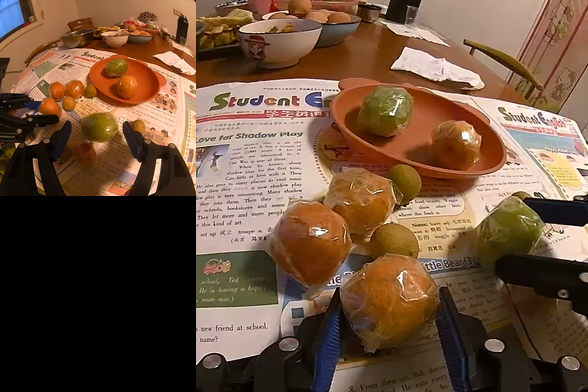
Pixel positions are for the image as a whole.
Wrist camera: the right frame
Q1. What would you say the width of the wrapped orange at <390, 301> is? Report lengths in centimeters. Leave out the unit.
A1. 3.8

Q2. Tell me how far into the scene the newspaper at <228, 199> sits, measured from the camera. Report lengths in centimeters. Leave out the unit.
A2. 14.6

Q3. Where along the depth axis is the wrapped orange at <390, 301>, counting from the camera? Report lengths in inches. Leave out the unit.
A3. 3.7

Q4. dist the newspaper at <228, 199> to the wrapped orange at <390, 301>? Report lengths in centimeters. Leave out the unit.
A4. 12.5

